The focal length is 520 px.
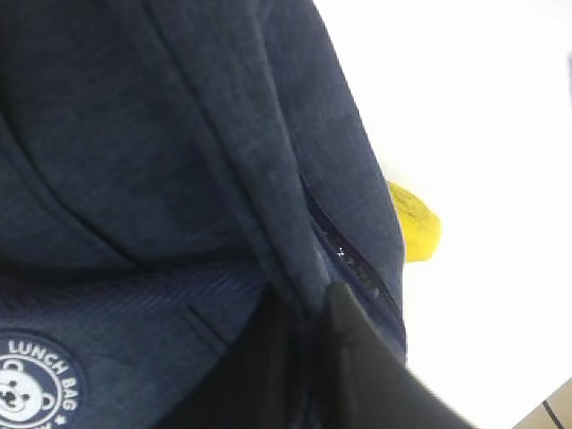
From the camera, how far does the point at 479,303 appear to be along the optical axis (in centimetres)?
41.3

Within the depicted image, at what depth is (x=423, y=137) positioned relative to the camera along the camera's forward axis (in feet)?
1.275

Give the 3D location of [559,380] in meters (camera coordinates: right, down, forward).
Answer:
(0.231, 0.140, 0.448)

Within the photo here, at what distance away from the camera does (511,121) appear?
0.419 m

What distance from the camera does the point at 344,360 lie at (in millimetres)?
85

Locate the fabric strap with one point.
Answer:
(276, 233)

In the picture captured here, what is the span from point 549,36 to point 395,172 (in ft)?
0.632

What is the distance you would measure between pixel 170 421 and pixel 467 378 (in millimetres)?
389

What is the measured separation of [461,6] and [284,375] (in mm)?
390

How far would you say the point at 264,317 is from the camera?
0.100 meters

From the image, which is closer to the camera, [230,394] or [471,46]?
[230,394]

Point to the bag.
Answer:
[352, 179]

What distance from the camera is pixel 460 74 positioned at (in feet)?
1.309

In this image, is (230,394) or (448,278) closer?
(230,394)

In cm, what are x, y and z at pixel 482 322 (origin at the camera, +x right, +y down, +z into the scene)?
(15.5, 8.5, 41.6)

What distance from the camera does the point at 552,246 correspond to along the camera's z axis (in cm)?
43.9

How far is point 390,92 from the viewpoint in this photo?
37.7cm

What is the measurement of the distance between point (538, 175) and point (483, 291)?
109mm
